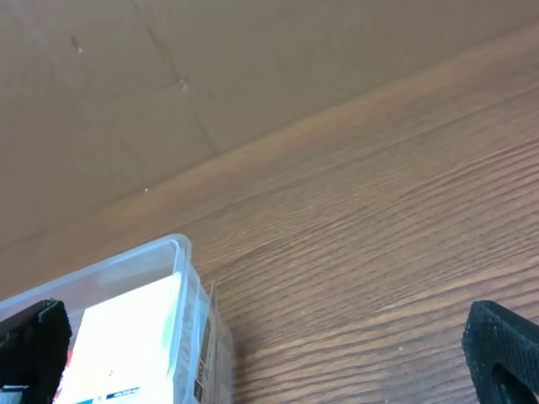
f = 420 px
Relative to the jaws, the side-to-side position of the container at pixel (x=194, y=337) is 4.2 centimeters left.
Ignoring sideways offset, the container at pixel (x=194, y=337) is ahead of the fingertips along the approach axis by 12.2 centimeters.
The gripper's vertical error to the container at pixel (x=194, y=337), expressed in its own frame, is 13.3 centimeters down.
